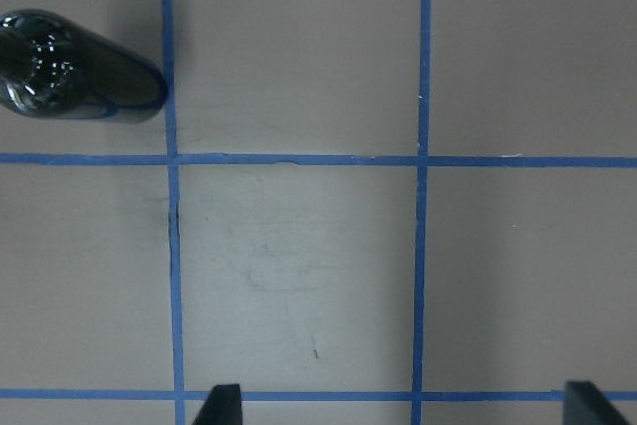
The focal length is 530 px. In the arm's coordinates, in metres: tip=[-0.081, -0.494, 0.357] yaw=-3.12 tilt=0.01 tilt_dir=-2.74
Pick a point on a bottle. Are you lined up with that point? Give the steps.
Bottle: at (55, 70)
Spot straight below the gripper: (367, 227)
Offset right in the picture ≈ -0.204 m
Offset up in the picture ≈ 0.127 m
Picture right, in the arm's axes = (cos(yaw), sin(yaw)) = (cos(-3.12), sin(-3.12)) = (-1.000, -0.022)
Picture up, in the arm's axes = (-sin(yaw), cos(yaw)) = (0.022, -1.000)
Move = offset right × picture right + offset up × picture up = -0.204 × (-1.000, -0.022) + 0.127 × (0.022, -1.000) = (0.207, -0.123) m
New position = tip + move = (-0.081, -0.494) + (0.207, -0.123) = (0.126, -0.617) m
Distance to move = √(0.207² + (-0.123)²) = 0.241 m
Lined up (within 0.02 m)? 0.241 ≥ 0.02, so no
